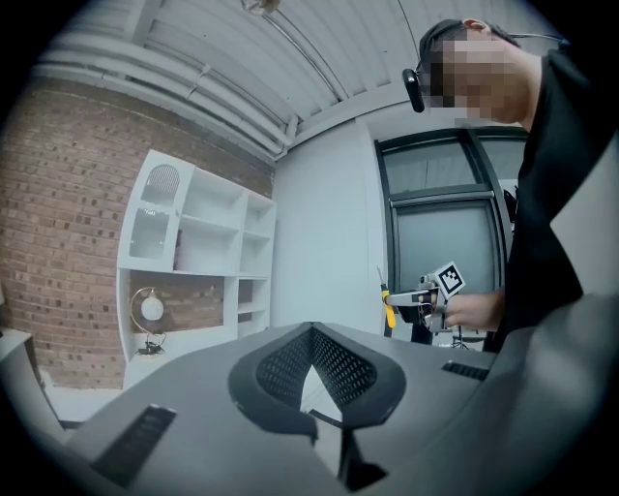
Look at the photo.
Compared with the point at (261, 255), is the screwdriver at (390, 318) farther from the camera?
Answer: no
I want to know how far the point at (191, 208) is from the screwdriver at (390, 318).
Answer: 132.3 centimeters
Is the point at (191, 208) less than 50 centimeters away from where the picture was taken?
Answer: no
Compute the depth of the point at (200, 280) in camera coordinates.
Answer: 100.0 centimeters
